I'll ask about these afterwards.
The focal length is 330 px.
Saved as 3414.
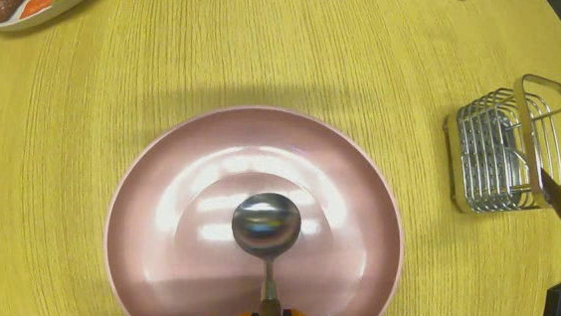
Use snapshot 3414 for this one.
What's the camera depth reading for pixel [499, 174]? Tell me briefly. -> Somewhere near 20 centimeters.
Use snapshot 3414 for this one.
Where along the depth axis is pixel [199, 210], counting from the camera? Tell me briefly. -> Somewhere near 21 centimeters.
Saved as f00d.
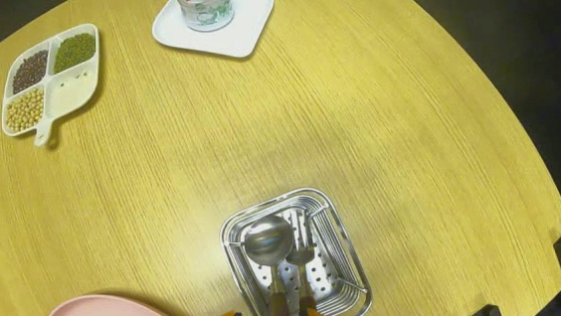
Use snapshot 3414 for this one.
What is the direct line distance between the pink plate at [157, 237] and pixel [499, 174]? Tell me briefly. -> roughly 25 centimeters
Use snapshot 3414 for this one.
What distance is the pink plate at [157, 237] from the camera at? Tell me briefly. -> Around 20 centimeters.
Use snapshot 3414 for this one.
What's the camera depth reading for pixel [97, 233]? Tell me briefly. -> About 20 centimeters from the camera.
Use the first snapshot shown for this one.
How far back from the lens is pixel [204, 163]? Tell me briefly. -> Its depth is about 22 centimeters.
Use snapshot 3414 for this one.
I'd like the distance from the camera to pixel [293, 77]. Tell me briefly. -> 26 centimeters from the camera.
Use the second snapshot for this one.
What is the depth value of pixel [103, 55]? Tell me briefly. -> Roughly 37 centimeters from the viewpoint.
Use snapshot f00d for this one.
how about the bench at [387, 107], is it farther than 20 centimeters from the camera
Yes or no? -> yes
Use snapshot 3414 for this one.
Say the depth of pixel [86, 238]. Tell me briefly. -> About 20 centimeters.
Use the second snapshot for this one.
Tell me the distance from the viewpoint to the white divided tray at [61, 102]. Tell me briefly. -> It's roughly 33 centimeters from the lens.
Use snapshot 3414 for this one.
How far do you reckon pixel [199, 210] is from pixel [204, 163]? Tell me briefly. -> Approximately 4 centimeters.
